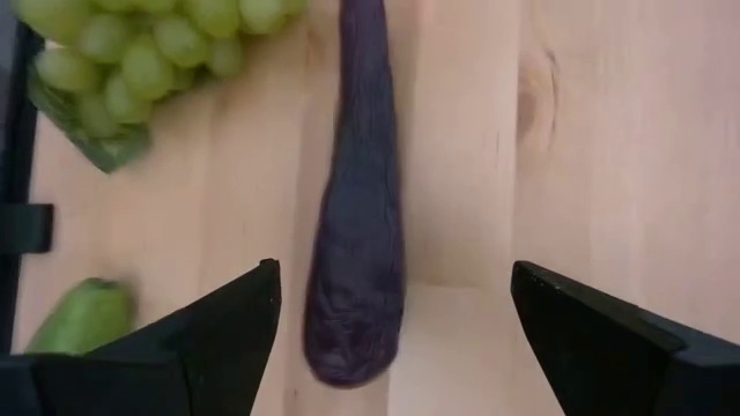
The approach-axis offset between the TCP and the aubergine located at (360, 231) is 22mm.
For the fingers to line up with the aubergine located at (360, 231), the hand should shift 13mm left.
